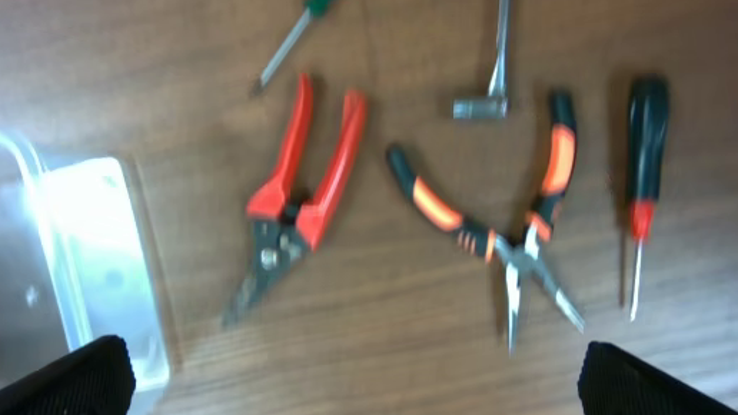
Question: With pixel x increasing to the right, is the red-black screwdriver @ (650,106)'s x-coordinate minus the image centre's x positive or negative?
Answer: Positive.

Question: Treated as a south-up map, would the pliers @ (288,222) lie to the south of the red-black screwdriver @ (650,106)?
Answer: No.

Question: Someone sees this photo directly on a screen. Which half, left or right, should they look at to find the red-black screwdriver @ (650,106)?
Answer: Right.

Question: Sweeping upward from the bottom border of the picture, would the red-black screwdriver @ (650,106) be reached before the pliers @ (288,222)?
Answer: No.

